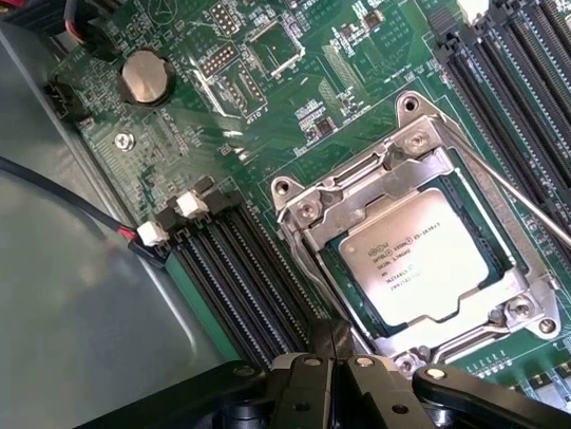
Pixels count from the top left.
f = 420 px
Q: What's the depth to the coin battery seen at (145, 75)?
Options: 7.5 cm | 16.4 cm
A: 16.4 cm
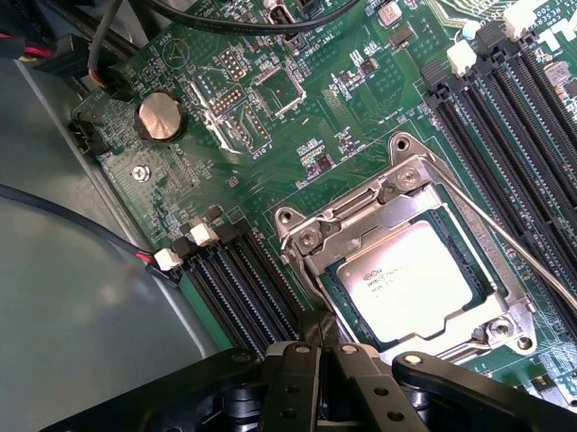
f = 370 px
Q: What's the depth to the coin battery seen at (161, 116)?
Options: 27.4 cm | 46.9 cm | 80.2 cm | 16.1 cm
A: 16.1 cm
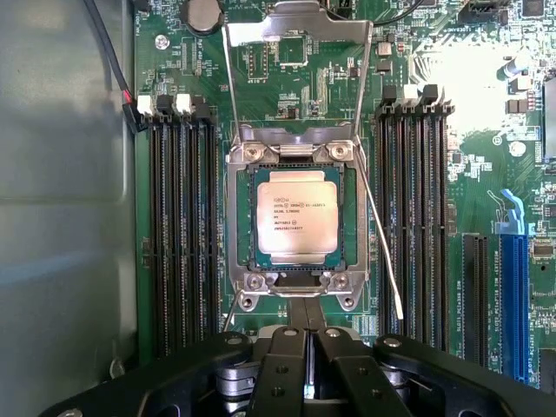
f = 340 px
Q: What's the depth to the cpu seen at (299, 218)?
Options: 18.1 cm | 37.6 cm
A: 18.1 cm
